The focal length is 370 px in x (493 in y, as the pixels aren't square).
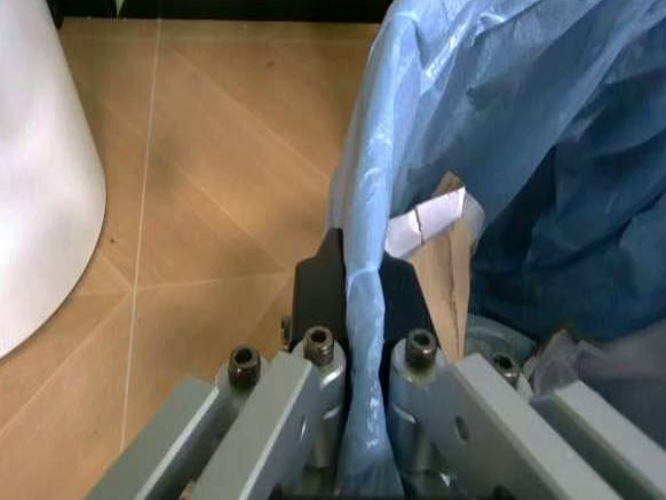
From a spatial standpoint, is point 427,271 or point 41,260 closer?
point 427,271

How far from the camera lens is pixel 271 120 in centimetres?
61.7

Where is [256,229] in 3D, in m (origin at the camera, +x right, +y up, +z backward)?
(-0.110, 0.022, -0.529)

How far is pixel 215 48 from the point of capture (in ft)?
2.192

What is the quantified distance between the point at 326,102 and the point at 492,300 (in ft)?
1.583

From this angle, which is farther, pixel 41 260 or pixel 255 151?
pixel 255 151

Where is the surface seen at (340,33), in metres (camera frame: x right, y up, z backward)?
(0.014, 0.331, -0.757)

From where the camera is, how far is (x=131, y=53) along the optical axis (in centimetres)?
62.1

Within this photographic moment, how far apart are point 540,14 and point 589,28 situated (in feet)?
0.080

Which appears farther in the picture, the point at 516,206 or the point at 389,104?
the point at 516,206

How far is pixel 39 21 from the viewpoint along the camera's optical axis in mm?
348

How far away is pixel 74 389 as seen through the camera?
15.68 inches

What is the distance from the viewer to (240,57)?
0.669m

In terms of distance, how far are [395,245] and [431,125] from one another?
4.4 centimetres

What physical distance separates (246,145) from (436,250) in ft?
1.577

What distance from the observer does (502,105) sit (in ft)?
0.583

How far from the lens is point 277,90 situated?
25.57 inches

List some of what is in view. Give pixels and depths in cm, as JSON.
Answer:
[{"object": "light-blue bag", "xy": [504, 121], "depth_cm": 18.2}]
